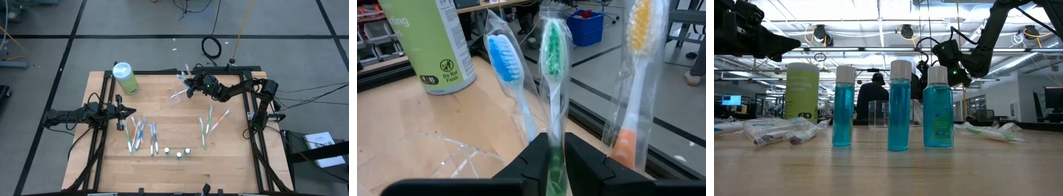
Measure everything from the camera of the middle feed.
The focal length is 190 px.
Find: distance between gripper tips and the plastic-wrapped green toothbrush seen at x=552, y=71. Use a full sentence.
The Euclidean distance from the gripper fingertips to the plastic-wrapped green toothbrush seen at x=552, y=71 is 3.8 centimetres.

